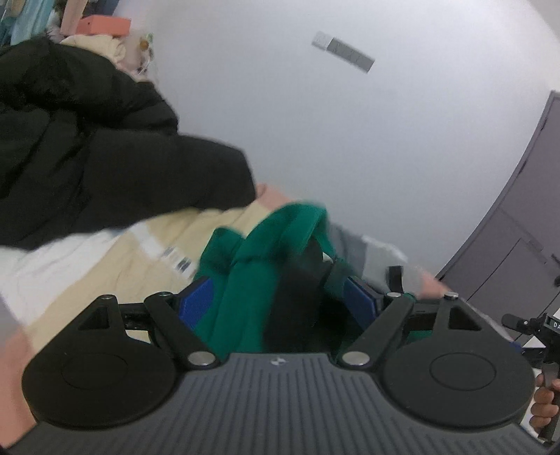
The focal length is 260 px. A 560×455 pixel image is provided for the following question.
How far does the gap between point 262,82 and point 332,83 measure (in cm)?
38.0

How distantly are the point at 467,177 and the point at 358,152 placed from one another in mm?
791

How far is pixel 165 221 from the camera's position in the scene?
0.363 meters

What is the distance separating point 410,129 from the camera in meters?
1.319

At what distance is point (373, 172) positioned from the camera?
57.78 inches

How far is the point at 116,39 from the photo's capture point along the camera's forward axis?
1.006 m

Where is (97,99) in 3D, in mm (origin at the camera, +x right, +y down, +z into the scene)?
(-317, -209, 324)

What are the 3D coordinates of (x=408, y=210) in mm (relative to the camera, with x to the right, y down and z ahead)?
(807, -78, 1554)

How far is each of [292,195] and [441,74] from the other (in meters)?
1.202

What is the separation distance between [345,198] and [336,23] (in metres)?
1.050

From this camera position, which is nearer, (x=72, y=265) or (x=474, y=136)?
(x=72, y=265)

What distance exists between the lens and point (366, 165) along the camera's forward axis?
57.16 inches

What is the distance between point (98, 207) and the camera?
0.271 metres

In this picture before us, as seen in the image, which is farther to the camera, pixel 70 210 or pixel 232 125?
pixel 232 125

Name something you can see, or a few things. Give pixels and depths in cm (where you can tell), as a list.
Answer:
- black puffer jacket [88, 154]: 27.8 cm
- green garment [252, 280]
- patchwork bedspread [116, 266]: 26.0 cm

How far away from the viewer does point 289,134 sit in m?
1.416

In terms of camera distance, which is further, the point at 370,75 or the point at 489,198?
the point at 489,198

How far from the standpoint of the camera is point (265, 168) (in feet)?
5.004
